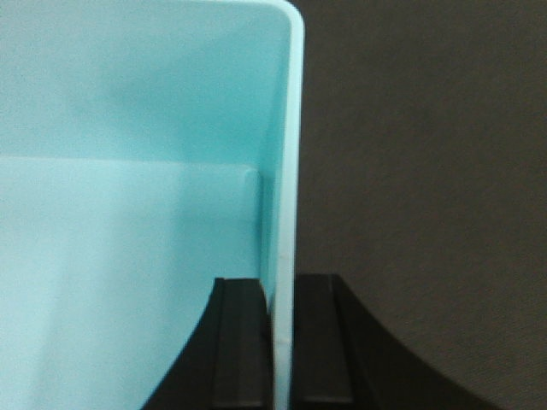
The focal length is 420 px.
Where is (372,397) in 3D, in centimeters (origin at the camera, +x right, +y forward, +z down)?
(1.6, 7.1, 3.4)

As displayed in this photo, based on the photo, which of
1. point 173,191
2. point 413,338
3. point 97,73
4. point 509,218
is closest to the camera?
point 97,73

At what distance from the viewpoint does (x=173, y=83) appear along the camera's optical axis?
0.205 metres

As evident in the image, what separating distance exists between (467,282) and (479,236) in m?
0.037

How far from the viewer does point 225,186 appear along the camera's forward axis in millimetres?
238

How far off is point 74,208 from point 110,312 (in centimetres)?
5.6

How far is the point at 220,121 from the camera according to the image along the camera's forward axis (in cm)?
21.8

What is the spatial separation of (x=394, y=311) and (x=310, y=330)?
208 millimetres

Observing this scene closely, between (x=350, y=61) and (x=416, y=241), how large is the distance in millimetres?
163

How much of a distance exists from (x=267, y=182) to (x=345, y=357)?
0.165 meters

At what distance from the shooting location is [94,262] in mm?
210

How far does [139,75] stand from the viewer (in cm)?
20.2

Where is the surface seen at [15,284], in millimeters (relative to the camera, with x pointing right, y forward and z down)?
(-121, 205, 44)

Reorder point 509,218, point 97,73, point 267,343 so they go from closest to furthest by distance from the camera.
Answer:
point 267,343 → point 97,73 → point 509,218

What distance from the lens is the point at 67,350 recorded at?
198 millimetres

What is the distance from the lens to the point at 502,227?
0.312 m

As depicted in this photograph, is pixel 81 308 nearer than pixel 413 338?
Yes

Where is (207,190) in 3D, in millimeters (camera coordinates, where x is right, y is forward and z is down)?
(-36, 233, 0)

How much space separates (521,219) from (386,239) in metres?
0.102

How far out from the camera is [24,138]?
8.86 inches

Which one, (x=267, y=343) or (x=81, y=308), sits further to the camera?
(x=81, y=308)

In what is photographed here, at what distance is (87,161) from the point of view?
232 millimetres

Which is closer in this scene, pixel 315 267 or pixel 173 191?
pixel 173 191
